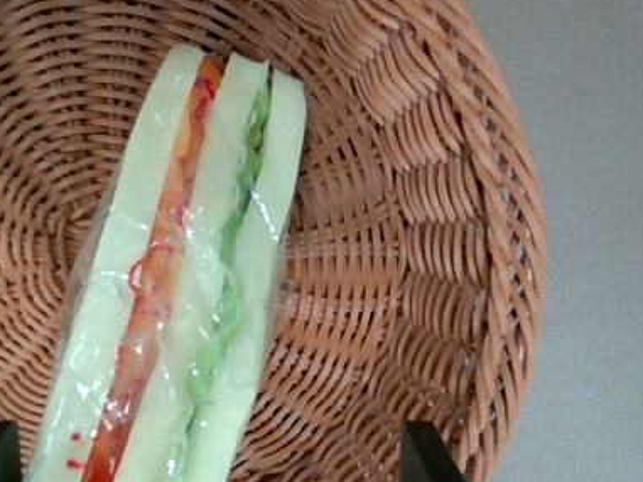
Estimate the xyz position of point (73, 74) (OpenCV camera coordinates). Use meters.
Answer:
(-0.089, -0.060, 0.229)

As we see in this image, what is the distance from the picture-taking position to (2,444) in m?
0.14

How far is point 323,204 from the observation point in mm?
236

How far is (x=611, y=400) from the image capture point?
26.9 centimetres

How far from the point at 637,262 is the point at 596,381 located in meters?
0.05

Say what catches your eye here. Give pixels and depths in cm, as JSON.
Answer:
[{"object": "wrapped sandwich", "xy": [179, 337], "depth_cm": 15.5}]

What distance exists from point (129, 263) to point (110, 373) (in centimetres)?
2.8

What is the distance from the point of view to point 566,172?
0.813 ft

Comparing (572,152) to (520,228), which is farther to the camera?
(572,152)

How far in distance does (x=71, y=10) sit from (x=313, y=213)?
0.11 m

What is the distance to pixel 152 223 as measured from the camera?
0.17m

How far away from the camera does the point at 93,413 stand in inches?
5.59

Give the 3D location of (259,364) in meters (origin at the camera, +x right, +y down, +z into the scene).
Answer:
(-0.016, 0.031, 0.165)

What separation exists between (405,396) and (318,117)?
0.344 feet

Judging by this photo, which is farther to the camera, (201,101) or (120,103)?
(120,103)

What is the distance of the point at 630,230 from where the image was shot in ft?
0.83

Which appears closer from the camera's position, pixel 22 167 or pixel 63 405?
pixel 63 405

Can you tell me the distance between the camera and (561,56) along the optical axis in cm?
23.8
